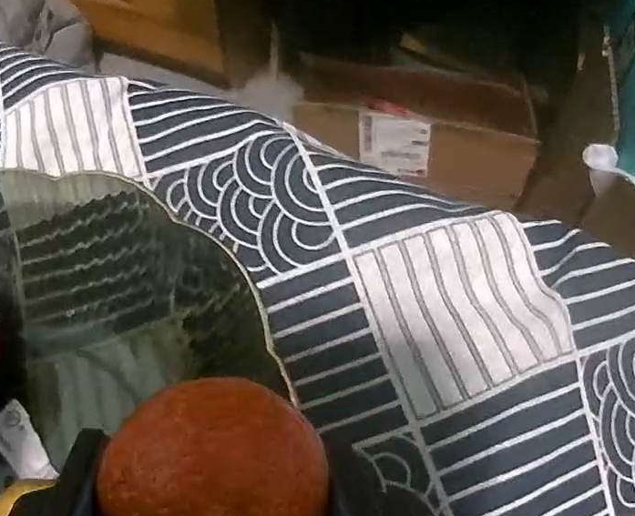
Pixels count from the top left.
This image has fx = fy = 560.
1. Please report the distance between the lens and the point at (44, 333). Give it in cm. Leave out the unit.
22.4
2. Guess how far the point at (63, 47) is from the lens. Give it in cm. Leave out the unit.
73.9
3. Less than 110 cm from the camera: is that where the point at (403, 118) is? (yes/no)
Yes.
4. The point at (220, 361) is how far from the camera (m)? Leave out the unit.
0.205
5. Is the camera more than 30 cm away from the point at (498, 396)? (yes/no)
No.
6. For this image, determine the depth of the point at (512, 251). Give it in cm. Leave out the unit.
22.1
